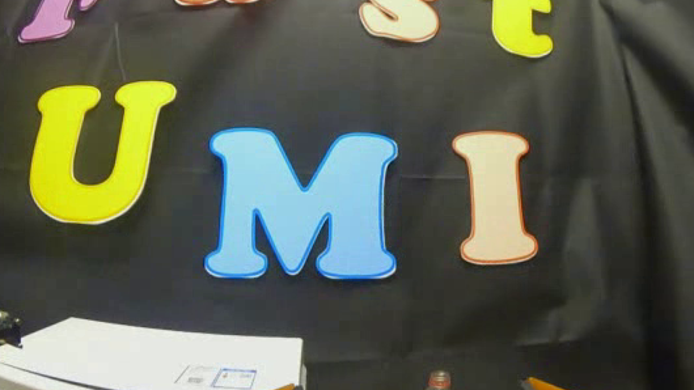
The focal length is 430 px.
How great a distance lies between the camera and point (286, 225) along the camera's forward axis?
69.8 cm

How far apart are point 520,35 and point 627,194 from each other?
0.463 m

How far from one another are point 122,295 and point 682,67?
1.200 metres

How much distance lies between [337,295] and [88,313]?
46.0cm

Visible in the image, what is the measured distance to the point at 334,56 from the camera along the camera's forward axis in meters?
0.769

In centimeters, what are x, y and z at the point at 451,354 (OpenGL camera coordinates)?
(17.8, -31.9, -67.6)

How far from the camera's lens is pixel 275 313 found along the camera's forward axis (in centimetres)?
66.9

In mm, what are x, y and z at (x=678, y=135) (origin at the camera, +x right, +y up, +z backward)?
(664, 150, -654)

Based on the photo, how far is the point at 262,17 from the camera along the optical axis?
77.1cm

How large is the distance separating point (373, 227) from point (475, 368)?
34.6 cm

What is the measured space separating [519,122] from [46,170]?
0.939 m

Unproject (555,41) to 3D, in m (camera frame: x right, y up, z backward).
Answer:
(0.476, 0.421, -0.843)

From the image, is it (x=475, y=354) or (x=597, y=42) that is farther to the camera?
(x=597, y=42)

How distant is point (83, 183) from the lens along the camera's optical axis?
26.38 inches

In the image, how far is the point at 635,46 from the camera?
76.4cm

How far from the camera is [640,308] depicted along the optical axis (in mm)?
670

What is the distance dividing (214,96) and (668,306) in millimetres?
979

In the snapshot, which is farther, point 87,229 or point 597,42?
point 597,42

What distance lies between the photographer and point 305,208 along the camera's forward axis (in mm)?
708

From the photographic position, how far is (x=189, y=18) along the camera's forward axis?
755 millimetres
